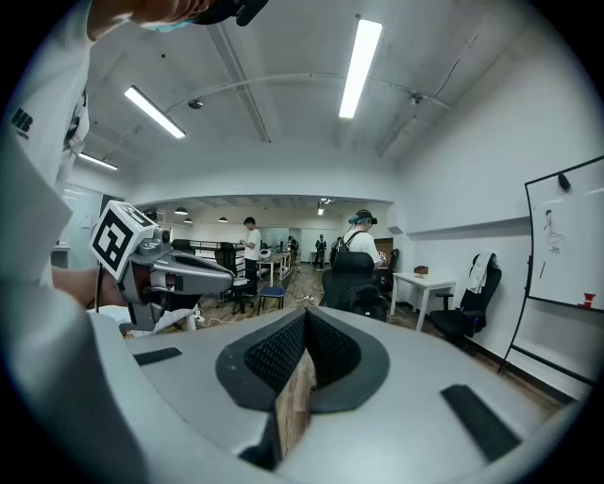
Between the spot at pixel (233, 190) and the spot at pixel (278, 121), the one that lies farther from the camera is the spot at pixel (233, 190).
A straight line from the spot at pixel (278, 121) to the spot at pixel (260, 222) would be 372cm long.
Of the spot at pixel (260, 222) and the spot at pixel (372, 180), nearest the camera position is the spot at pixel (372, 180).
